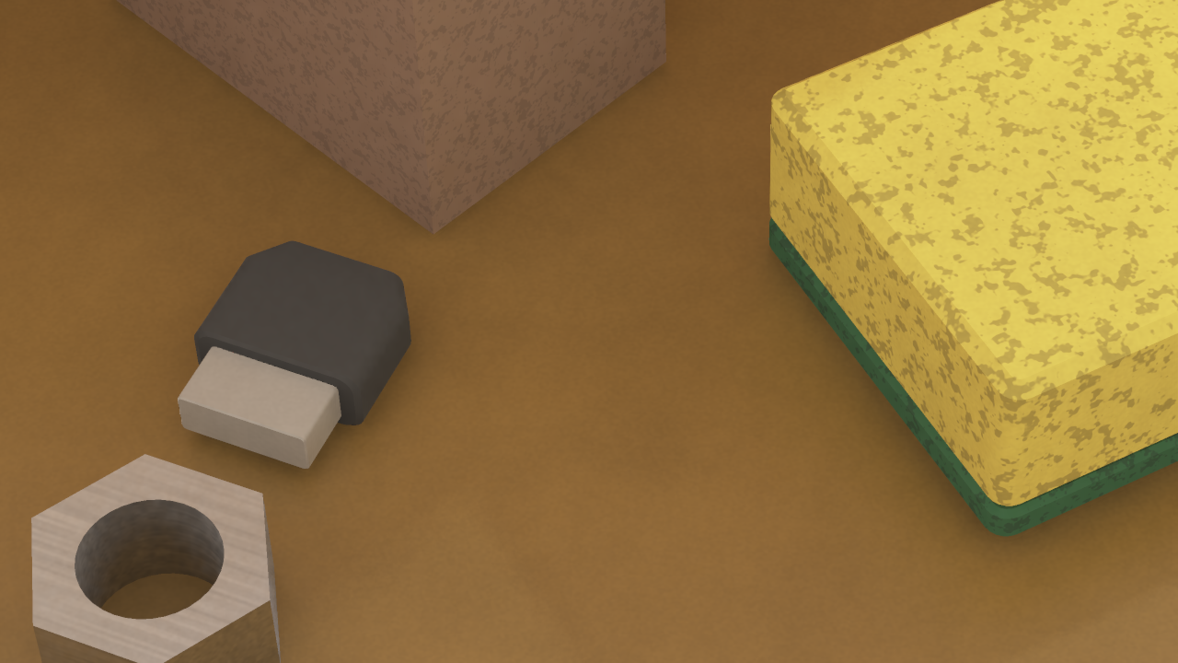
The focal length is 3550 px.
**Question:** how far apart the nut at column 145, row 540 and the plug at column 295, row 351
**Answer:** approximately 3.8 centimeters

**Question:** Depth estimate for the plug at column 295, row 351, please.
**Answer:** approximately 51.8 centimeters

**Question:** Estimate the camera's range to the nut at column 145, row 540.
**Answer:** approximately 50.0 centimeters

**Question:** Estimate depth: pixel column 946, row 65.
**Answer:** approximately 52.1 centimeters

